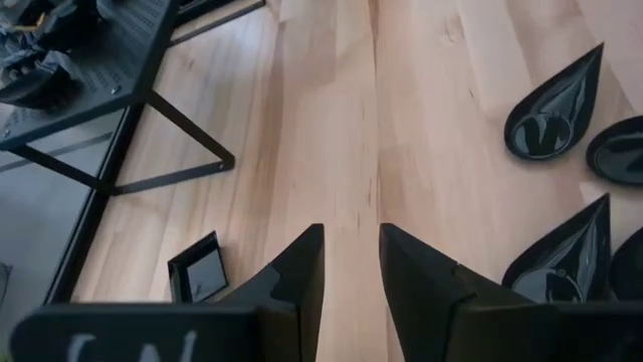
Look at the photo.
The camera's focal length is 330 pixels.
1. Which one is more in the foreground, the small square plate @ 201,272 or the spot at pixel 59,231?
The small square plate @ 201,272.
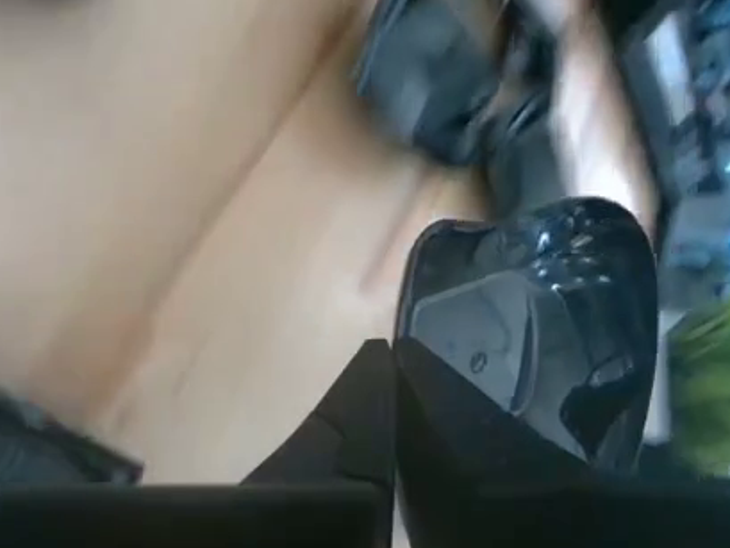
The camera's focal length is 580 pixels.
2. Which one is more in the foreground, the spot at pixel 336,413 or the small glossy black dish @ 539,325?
The spot at pixel 336,413.
